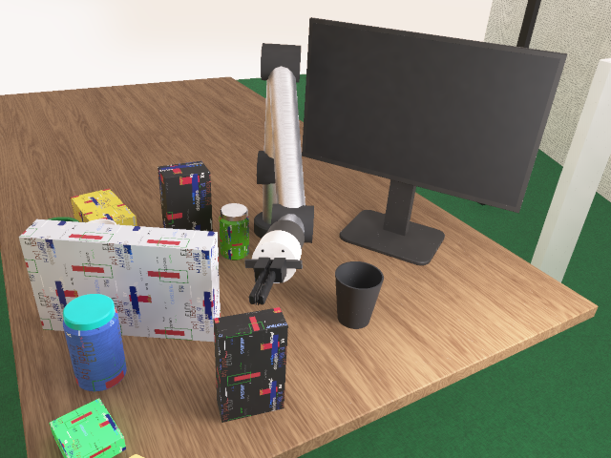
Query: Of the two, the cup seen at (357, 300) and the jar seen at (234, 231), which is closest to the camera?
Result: The cup.
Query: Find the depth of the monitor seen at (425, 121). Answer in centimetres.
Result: 106.3 centimeters.
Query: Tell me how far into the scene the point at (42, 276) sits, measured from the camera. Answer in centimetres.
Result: 82.9 centimeters.
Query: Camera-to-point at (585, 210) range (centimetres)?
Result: 216.9 centimeters.
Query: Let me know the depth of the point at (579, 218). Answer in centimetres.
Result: 217.1 centimeters.
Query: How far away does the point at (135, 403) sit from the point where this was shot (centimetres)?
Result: 76.5 centimeters.
